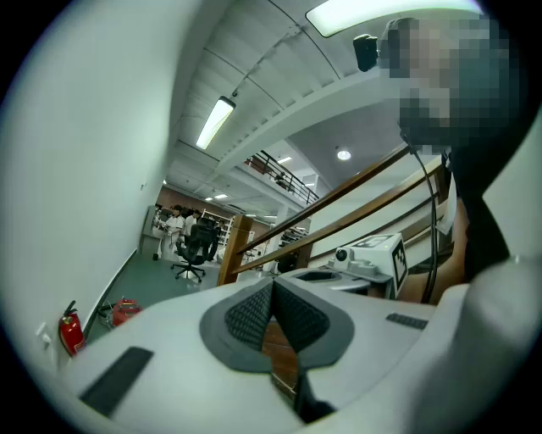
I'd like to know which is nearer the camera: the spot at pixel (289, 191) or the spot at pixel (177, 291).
the spot at pixel (177, 291)
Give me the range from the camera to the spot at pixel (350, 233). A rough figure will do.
1.8 m
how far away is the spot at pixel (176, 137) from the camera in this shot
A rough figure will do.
2.0 m
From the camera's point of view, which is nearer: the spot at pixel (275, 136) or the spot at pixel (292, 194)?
the spot at pixel (275, 136)
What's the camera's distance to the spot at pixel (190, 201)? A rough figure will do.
5.8 m
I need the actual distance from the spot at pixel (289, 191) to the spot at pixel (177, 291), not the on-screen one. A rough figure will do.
4.4 m
